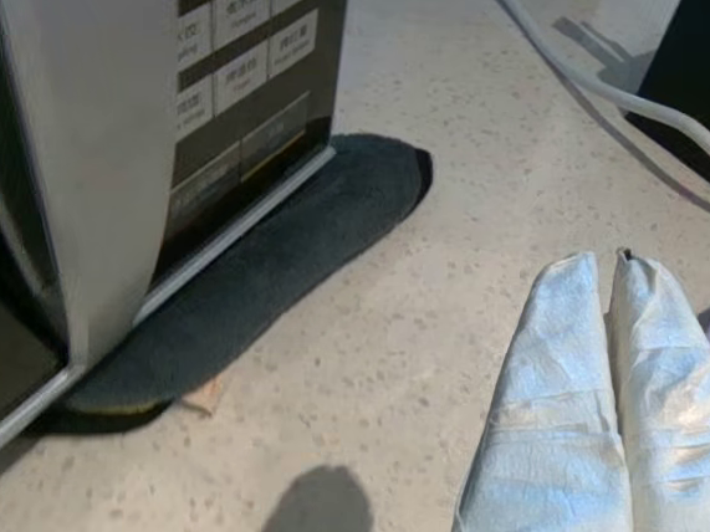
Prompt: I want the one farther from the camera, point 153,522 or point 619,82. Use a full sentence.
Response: When point 153,522 and point 619,82 are compared by camera distance, the farther is point 619,82.

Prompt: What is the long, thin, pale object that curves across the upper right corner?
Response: It appears to be a cable.

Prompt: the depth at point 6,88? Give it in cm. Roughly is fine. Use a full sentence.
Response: In camera coordinates, point 6,88 has a depth of 14 cm.

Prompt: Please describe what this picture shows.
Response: A silver and black appliance with a labelled panel stands partly over a dark grey fabric item on a pale speckled surface, with two wrapped gripper fingers at the lower right and a pale cable at the upper right.

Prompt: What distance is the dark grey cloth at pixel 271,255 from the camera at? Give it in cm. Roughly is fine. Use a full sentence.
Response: The camera is separated from the dark grey cloth at pixel 271,255 by 29 cm.

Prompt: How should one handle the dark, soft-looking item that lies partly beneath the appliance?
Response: One should grasp its exposed edge and draw it out gently, taking care not to disturb the appliance.

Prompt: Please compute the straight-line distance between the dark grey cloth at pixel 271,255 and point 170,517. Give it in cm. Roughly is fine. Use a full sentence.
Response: The 3D distance between the dark grey cloth at pixel 271,255 and point 170,517 comes to 9 cm.

